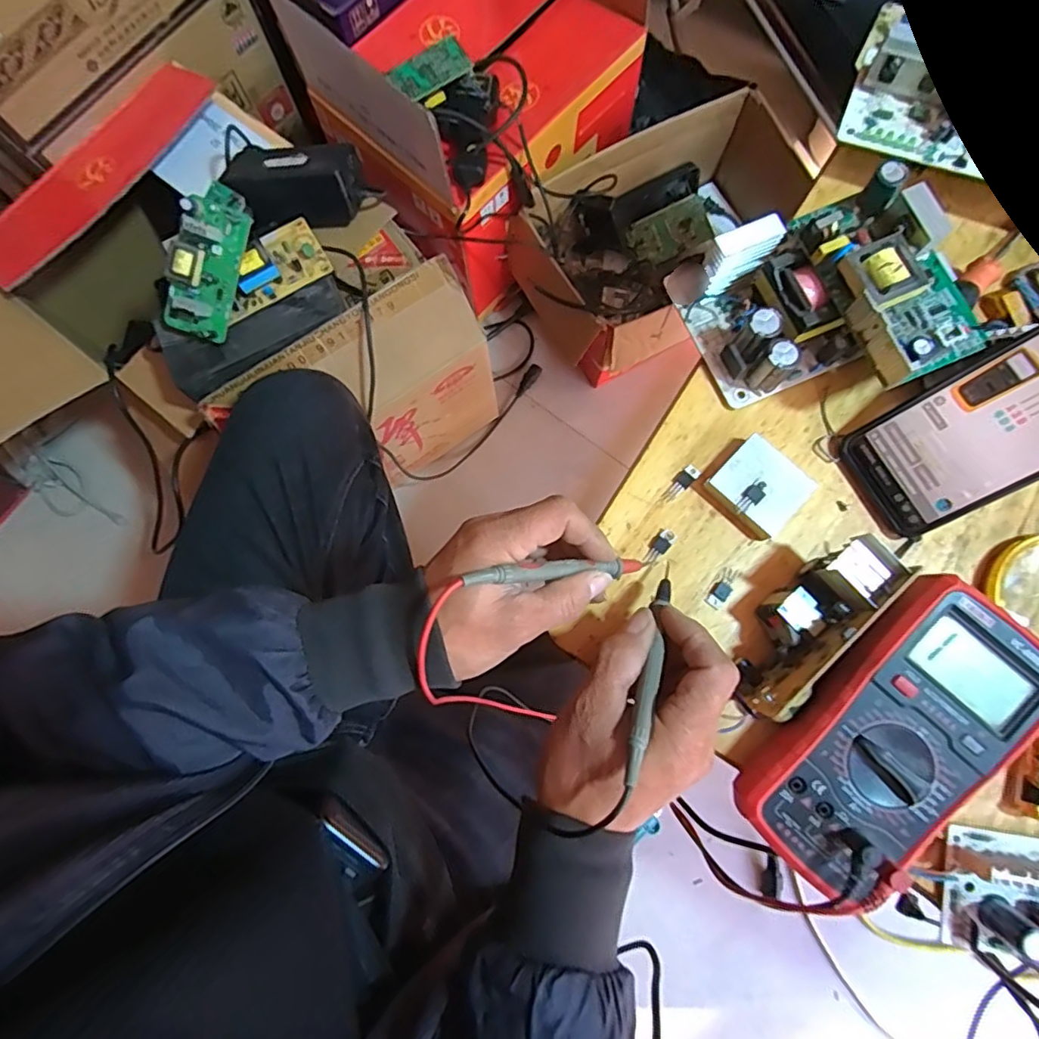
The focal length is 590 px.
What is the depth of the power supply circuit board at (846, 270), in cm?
37.9
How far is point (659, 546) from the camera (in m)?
0.388
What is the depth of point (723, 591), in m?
0.382
